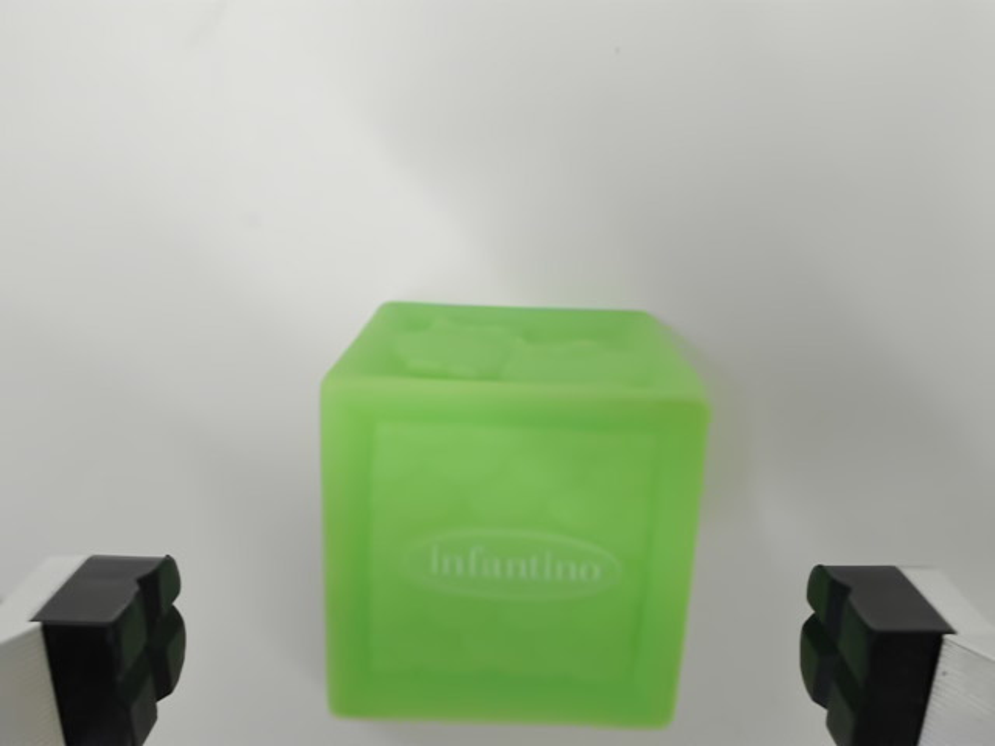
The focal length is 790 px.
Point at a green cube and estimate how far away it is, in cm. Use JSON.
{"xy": [513, 451], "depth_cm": 11.2}
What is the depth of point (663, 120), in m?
0.148
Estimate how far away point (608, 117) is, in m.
0.148
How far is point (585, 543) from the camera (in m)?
0.115
